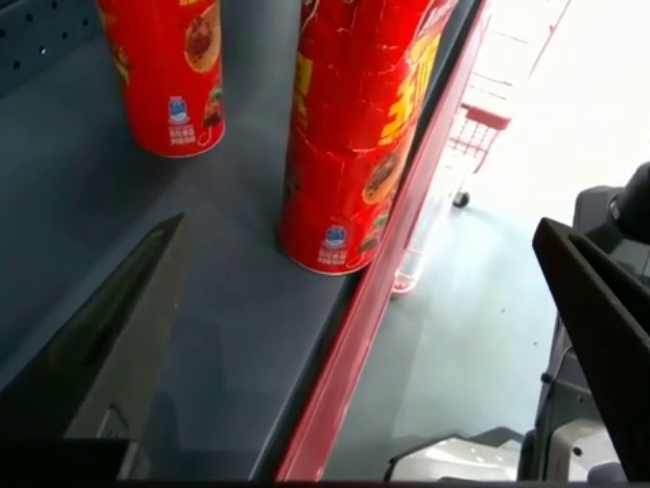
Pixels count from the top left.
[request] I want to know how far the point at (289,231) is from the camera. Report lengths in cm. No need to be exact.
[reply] around 26 cm
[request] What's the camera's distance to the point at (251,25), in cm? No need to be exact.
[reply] around 44 cm
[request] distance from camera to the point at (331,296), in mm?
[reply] around 263 mm
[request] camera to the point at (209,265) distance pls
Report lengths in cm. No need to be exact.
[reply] around 26 cm
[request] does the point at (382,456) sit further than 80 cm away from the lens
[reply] yep
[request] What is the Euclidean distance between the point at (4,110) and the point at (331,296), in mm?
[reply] around 277 mm
